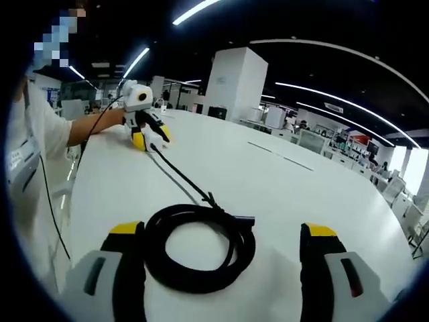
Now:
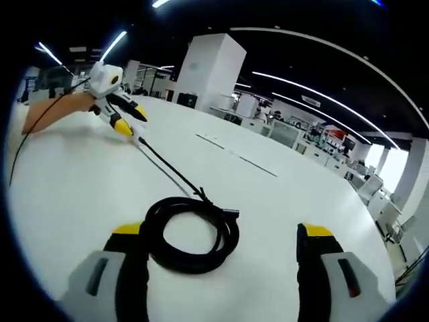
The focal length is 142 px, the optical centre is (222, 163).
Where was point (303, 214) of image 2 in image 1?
[332, 191]
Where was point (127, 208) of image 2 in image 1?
[231, 180]
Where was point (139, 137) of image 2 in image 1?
moved
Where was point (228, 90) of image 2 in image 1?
[256, 102]
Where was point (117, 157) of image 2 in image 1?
[202, 153]
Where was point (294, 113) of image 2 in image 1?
[319, 121]
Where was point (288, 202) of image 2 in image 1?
[321, 184]
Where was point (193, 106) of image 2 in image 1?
[223, 118]
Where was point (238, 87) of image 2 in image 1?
[264, 99]
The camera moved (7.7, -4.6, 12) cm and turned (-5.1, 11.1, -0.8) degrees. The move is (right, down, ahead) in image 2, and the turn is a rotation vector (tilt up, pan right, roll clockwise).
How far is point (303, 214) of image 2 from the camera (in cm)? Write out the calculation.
In image 1: (332, 191)
Lens distortion: too large to triangulate
Estimated depth ≈ 22.6 cm
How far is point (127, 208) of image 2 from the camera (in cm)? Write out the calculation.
In image 1: (231, 180)
Lens distortion: too large to triangulate
Estimated depth ≈ 13.1 cm
